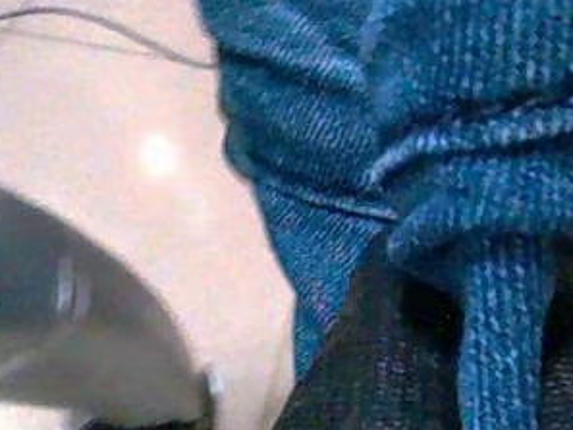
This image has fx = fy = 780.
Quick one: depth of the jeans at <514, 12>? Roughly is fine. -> Close to 62 mm.
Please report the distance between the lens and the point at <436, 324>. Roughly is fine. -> Approximately 65 mm.
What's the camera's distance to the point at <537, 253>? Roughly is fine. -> Somewhere near 63 mm.
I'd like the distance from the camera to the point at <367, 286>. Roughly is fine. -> 70 mm or so.
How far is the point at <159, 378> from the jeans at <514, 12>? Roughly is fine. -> Best guess: 467 mm.
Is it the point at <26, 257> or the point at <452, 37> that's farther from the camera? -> The point at <26, 257>.
